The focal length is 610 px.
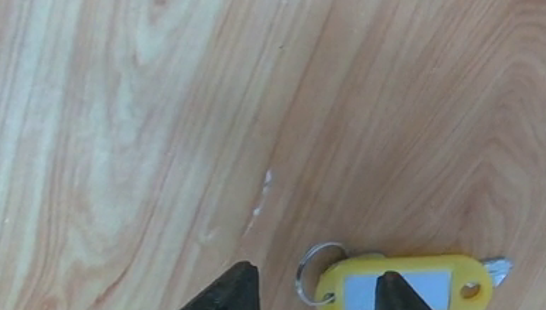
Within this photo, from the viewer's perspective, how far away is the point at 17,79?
0.153 meters

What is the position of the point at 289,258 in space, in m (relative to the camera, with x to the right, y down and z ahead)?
(0.005, 0.028, 0.164)

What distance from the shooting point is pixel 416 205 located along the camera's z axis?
15.9 centimetres

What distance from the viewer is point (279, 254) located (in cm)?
16.3

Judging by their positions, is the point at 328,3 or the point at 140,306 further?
the point at 140,306

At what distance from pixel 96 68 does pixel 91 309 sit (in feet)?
0.215

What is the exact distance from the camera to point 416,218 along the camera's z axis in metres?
0.160

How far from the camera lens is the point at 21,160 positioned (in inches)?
6.24

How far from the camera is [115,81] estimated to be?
0.152 meters

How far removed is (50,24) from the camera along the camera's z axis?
149mm

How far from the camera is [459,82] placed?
0.150 m

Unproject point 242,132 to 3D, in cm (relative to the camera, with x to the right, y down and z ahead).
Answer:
(-0.7, -0.5, 15.5)

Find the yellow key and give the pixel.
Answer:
(433,286)

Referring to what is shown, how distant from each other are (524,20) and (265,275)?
0.093 metres

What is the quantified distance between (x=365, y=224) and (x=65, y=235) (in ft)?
0.258

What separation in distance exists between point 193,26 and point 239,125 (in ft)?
0.084

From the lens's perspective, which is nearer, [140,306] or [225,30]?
[225,30]
